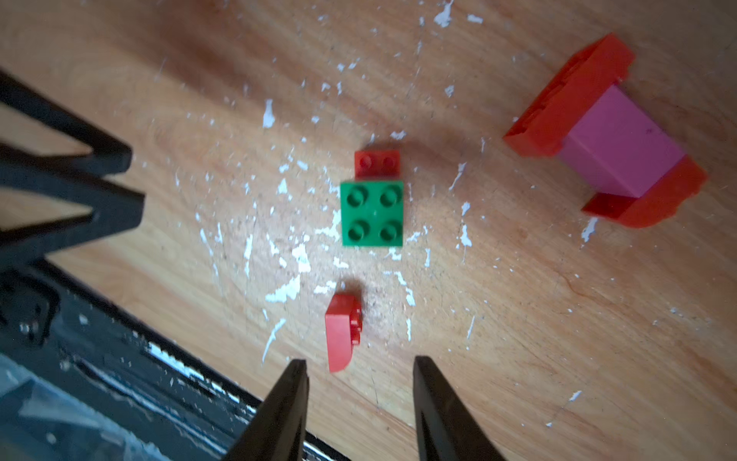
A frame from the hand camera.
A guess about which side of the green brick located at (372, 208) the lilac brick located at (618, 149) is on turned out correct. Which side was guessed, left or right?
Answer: Right.
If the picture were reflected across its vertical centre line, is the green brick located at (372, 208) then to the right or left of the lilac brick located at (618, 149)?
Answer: Right.
